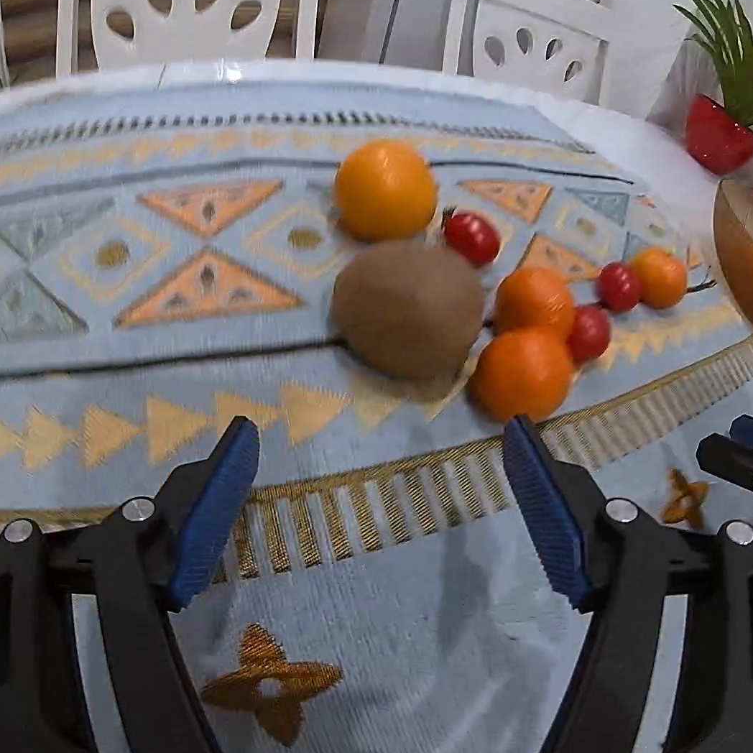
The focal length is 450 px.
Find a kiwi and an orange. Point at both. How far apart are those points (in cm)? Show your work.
Kiwi: pixel (407, 303), depth ≈ 16.0 cm
Orange: pixel (384, 187), depth ≈ 20.8 cm
Difference across the image ≈ 5.8 cm
Depth difference = 20.8 - 16.0 = 4.8 cm
Total distance = sqrt(difference across the image^2 + depth difference^2) = sqrt(5.8^2 + 4.8^2) = 7.5 cm
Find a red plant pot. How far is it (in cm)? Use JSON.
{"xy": [719, 141], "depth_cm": 55.4}
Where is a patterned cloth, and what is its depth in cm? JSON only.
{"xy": [44, 320], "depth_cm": 15.9}
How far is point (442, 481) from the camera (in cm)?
15.7
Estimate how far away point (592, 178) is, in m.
0.347
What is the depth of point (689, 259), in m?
0.314
